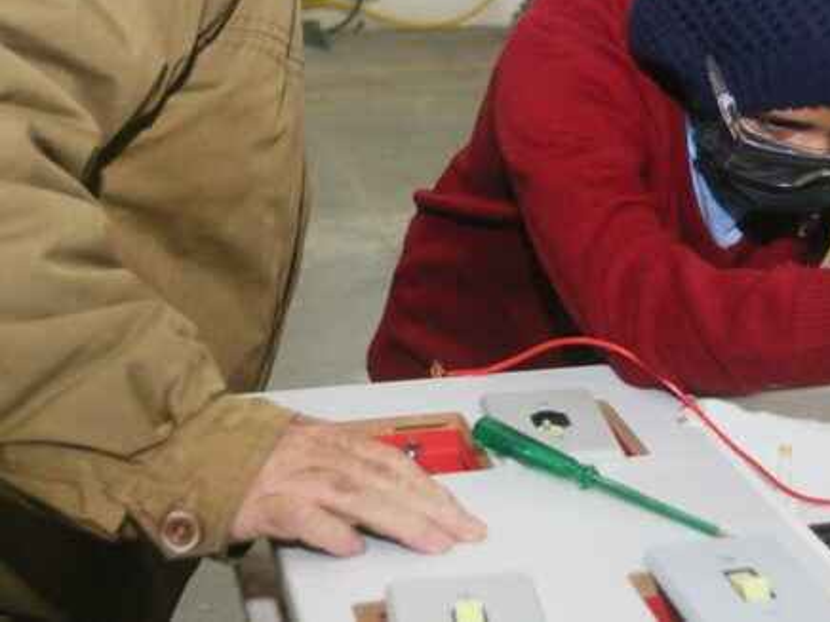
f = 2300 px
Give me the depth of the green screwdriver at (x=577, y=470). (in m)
Approximately 1.51 m

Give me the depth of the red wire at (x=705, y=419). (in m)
Approximately 1.64 m

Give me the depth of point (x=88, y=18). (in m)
Approximately 1.41 m

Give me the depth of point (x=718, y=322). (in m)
Approximately 1.67 m

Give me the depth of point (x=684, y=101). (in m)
Approximately 1.86 m

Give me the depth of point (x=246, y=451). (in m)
Approximately 1.46 m

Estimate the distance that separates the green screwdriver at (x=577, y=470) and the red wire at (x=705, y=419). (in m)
Approximately 0.16 m

